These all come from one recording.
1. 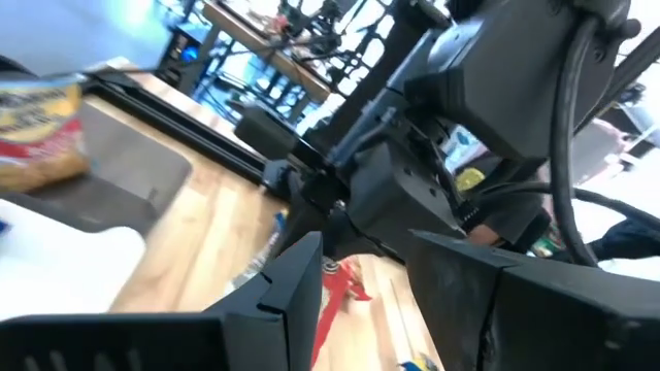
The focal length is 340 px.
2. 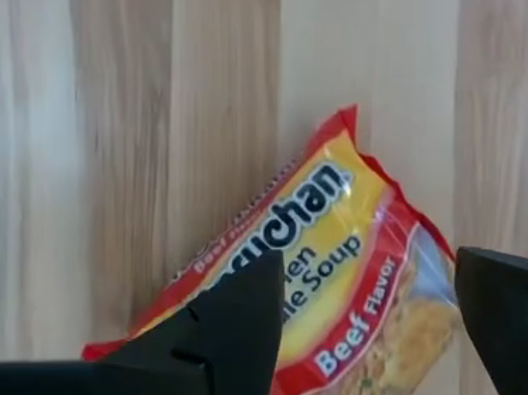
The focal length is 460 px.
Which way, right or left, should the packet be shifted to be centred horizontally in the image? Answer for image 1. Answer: Right
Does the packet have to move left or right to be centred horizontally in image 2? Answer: Left
